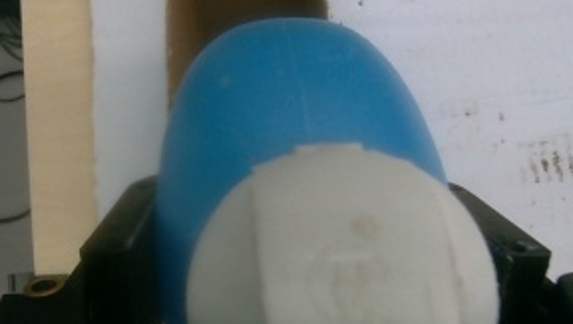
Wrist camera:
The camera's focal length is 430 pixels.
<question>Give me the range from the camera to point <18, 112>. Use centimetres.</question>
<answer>Around 116.2 centimetres.</answer>
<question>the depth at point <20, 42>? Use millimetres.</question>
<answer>Somewhere near 1177 millimetres.</answer>
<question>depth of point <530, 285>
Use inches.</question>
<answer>Approximately 3.1 inches.</answer>
